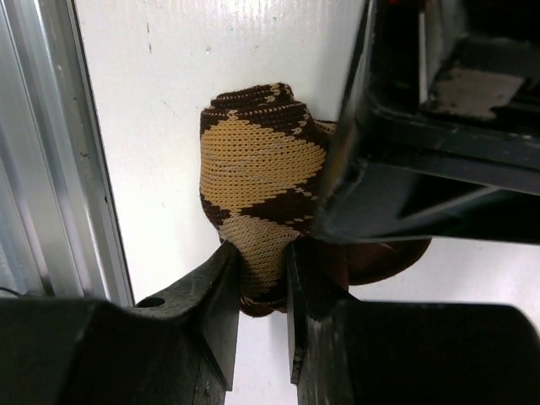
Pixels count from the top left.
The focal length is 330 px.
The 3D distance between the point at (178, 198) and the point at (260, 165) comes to 8.0 centimetres.
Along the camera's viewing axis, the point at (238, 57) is 14.4 centimetres out.
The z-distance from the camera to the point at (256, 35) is 13.9 centimetres.
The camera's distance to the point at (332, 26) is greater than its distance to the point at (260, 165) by 2.3 centimetres.
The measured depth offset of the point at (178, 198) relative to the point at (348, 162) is 11.3 centimetres.
